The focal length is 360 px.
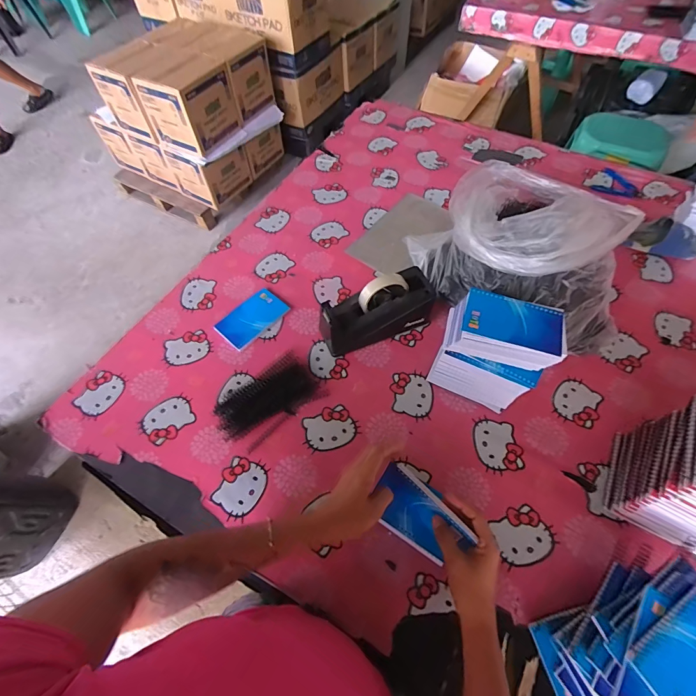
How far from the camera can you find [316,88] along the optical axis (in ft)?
7.822

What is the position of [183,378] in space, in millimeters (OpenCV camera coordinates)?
(-299, 56, 659)

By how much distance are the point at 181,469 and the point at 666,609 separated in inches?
25.40

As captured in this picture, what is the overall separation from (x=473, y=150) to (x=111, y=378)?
1047 millimetres

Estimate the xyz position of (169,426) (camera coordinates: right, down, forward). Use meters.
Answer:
(-0.302, 0.133, 0.612)

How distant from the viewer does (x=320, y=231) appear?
0.851m

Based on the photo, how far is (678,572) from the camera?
43.6 cm

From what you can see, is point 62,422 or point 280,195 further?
point 280,195

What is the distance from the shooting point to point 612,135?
4.954 ft

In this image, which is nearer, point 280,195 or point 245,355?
point 245,355

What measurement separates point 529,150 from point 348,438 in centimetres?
95.6

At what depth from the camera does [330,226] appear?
0.864 metres

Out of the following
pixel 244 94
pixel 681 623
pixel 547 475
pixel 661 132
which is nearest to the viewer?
pixel 681 623

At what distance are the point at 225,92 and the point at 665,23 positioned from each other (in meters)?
1.962

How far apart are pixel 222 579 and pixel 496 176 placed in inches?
35.20

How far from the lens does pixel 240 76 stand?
6.148ft

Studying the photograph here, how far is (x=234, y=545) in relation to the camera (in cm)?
41.1

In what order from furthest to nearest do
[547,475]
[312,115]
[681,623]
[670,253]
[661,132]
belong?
[312,115]
[661,132]
[670,253]
[547,475]
[681,623]

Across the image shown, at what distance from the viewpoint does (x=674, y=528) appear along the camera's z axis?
46.8 centimetres

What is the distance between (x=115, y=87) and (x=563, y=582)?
2.640 metres

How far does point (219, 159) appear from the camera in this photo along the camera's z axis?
2.007 m

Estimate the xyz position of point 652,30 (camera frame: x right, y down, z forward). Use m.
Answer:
(1.211, -1.259, 1.438)

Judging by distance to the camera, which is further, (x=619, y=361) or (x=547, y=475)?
(x=619, y=361)
